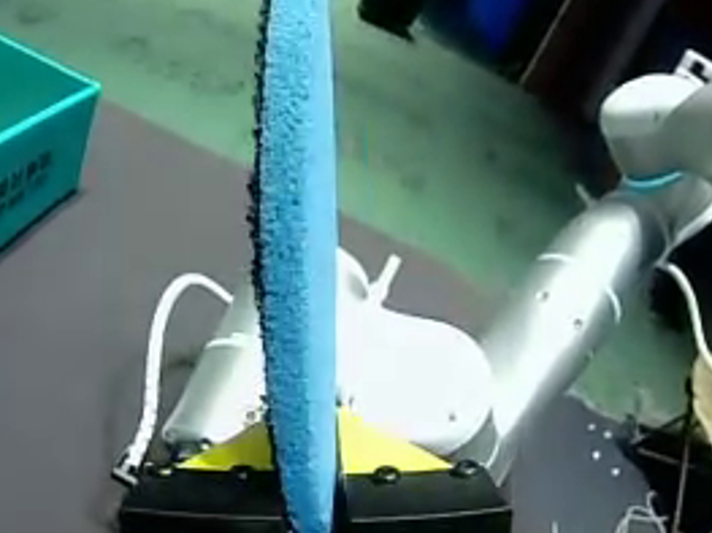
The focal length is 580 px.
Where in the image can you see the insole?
(296, 236)

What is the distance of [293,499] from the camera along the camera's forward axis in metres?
0.086

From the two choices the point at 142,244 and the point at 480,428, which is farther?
the point at 142,244

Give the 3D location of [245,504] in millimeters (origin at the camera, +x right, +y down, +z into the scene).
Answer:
(-17, 37, 82)

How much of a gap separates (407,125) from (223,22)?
145.4 centimetres

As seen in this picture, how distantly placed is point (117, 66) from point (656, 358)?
10.235 feet

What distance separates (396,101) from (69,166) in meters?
3.521

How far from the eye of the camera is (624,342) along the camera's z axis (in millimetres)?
2635

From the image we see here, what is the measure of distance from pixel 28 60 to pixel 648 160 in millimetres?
677

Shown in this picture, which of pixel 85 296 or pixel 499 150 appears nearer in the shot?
pixel 85 296

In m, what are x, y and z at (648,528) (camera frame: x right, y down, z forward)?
(1.004, 0.935, 1.654)

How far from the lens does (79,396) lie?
44.6cm

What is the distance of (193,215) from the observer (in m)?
0.711

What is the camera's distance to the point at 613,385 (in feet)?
7.509

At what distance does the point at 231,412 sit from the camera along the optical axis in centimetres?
34.6

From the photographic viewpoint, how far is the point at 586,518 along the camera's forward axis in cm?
160.4

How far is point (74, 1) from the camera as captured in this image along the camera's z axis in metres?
2.916

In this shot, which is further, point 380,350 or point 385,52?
point 385,52
